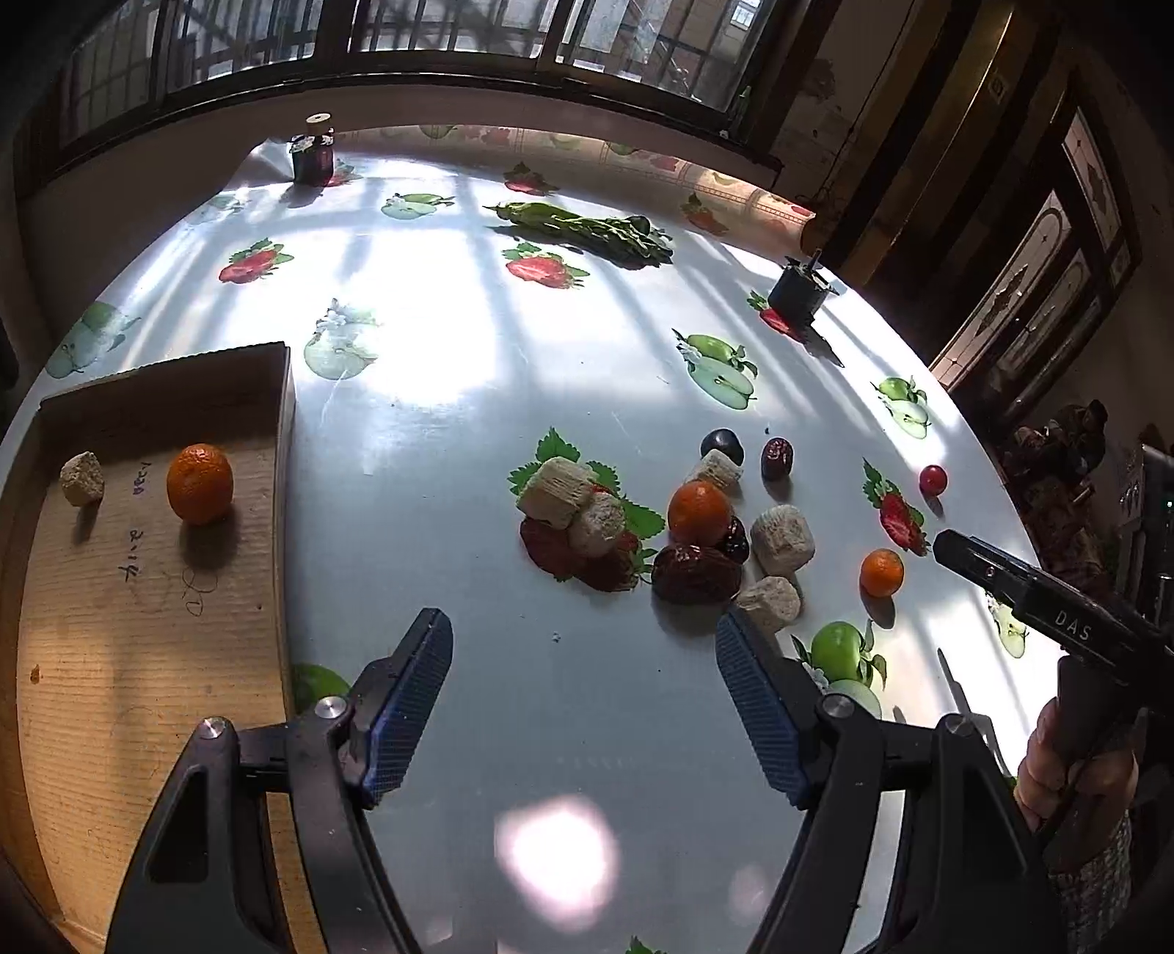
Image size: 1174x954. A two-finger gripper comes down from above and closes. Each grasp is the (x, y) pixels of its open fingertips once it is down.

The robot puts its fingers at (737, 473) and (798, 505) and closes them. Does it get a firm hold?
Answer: No

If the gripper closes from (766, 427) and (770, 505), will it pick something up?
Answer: Yes

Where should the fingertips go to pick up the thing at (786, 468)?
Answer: [[745, 449], [797, 479]]

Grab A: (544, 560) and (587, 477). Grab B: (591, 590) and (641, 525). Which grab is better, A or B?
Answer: A

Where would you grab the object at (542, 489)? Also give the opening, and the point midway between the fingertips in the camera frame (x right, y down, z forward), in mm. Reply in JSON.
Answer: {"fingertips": [[490, 503], [640, 544]], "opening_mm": 72, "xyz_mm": [-9, 14, 207]}

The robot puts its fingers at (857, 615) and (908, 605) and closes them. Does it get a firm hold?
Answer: No

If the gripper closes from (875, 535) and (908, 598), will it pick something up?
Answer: No

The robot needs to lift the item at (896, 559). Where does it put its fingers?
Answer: [[855, 545], [891, 612]]

